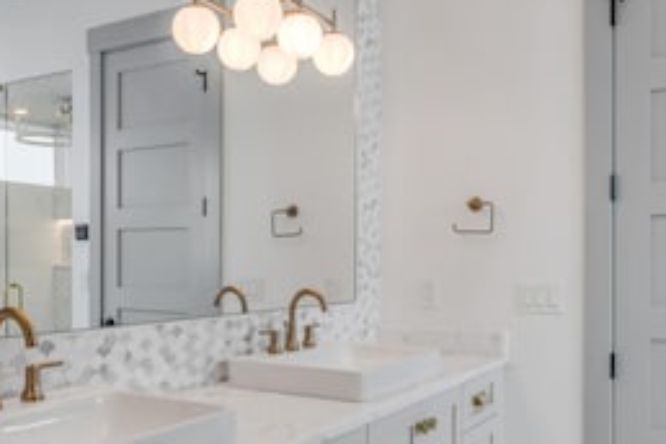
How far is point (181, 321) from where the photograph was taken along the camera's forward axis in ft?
6.34

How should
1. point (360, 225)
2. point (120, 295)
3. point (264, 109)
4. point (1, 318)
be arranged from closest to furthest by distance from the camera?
point (1, 318), point (120, 295), point (264, 109), point (360, 225)

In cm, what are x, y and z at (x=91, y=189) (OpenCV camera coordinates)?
(-60, -8, 172)

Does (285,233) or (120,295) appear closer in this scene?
(120,295)

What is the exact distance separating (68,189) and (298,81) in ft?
3.48

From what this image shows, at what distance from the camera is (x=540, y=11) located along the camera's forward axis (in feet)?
8.80

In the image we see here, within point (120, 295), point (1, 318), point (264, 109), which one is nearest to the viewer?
point (1, 318)

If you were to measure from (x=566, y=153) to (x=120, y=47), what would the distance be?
5.29 ft

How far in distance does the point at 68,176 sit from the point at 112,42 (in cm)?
38

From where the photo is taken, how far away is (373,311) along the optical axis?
2882 mm

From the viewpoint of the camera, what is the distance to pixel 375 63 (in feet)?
9.75

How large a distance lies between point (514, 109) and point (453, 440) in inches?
49.9

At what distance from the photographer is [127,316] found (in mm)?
1765

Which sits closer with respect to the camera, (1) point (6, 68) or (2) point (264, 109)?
(1) point (6, 68)

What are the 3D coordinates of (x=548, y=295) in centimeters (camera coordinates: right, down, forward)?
(78, 28, 259)

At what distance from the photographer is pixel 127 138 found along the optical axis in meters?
1.83

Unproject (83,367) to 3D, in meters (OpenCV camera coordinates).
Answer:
(-0.59, 0.35, 1.61)

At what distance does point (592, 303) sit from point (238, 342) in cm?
127

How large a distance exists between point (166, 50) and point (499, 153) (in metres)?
1.35

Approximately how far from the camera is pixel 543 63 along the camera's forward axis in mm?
2666

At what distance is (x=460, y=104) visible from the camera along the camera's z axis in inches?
111

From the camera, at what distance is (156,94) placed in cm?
192

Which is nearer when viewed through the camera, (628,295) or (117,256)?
(117,256)
